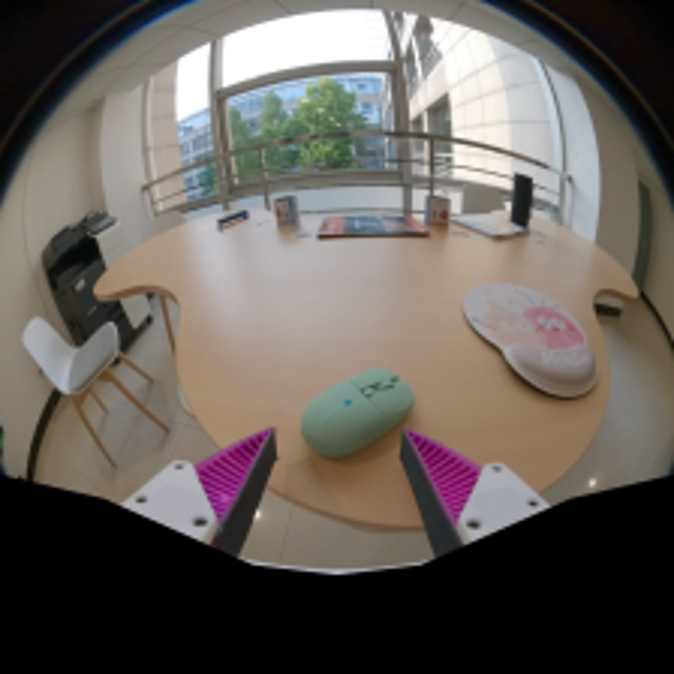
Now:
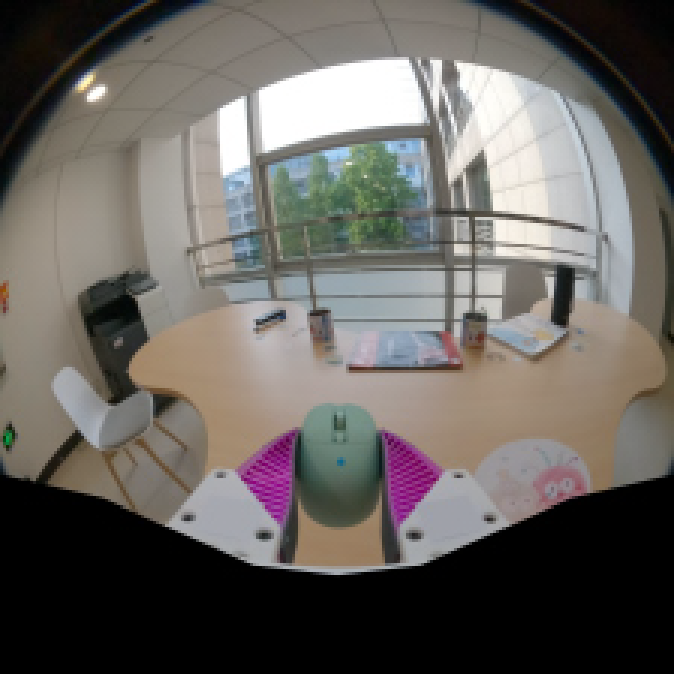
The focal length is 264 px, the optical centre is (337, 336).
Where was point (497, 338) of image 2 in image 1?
[460, 223]
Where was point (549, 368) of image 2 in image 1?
[513, 247]
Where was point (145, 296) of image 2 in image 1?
[105, 233]
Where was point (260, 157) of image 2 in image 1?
[219, 91]
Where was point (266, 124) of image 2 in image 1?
[228, 64]
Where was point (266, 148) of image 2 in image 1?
[225, 83]
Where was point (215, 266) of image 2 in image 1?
[169, 199]
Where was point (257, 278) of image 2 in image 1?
[212, 203]
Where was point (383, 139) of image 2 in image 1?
[344, 71]
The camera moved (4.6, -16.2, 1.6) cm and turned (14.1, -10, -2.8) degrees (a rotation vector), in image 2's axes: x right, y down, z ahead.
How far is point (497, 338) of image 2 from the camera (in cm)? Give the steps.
Same point in image 1: (460, 223)
Lens distortion: too large to triangulate
Depth by eye ~ 65.6 cm
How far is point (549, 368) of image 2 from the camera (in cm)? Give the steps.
Same point in image 1: (513, 247)
Lens distortion: too large to triangulate
Depth by eye ~ 49.2 cm
